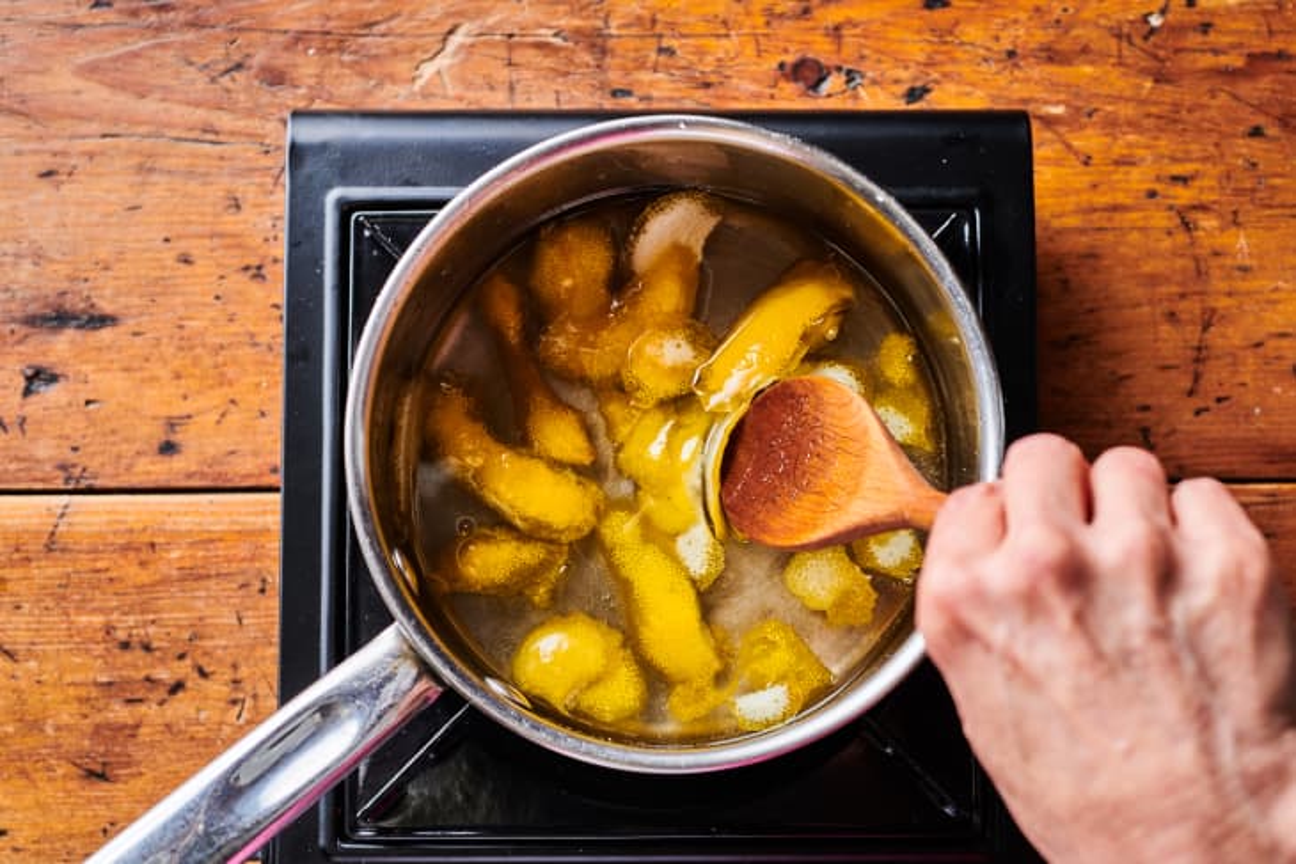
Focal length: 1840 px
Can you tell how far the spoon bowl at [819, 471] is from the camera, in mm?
About 527 millimeters.
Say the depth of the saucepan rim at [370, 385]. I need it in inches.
Roughly 20.1 inches from the viewpoint.
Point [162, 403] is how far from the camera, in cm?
Close to 61.9 centimeters.
